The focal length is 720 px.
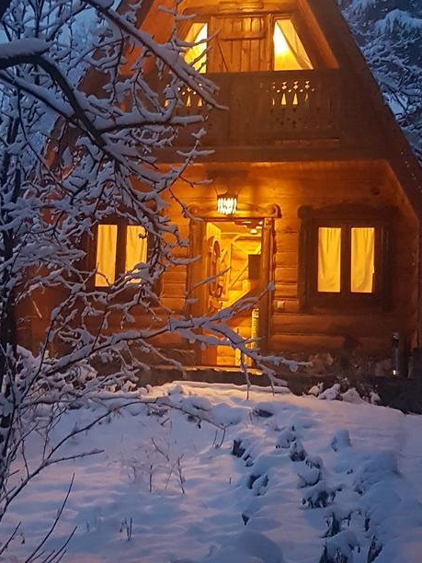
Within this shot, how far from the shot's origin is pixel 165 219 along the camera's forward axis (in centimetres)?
463

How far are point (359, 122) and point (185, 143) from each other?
2.72 metres

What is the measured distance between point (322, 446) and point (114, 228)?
6748 mm

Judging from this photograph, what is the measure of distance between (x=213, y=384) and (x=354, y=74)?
5.12 metres

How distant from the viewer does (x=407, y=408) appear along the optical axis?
10.3m

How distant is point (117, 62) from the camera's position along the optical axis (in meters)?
4.75

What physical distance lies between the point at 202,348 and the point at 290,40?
18.1 ft

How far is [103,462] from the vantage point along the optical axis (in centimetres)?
774

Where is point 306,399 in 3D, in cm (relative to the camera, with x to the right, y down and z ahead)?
(122, 151, 933)

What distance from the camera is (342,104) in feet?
36.2

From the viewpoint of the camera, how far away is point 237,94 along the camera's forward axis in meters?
11.4

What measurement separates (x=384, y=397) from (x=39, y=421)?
21.6 feet

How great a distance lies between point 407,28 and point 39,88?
21818mm

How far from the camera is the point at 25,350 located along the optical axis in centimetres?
467

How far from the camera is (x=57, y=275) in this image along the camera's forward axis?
4.80 meters

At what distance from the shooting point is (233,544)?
4.17m

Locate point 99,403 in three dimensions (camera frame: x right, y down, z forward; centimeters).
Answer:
(-69, 76, 449)

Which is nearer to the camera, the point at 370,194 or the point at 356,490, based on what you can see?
the point at 356,490

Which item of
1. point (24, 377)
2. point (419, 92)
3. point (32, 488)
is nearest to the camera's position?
point (24, 377)

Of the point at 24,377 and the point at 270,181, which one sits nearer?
the point at 24,377

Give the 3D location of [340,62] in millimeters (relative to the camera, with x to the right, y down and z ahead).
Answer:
(1978, -3348, 10980)

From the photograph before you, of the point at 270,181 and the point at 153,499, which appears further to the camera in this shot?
the point at 270,181

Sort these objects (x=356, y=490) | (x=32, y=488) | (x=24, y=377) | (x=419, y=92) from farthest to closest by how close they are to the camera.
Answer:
(x=419, y=92), (x=32, y=488), (x=356, y=490), (x=24, y=377)
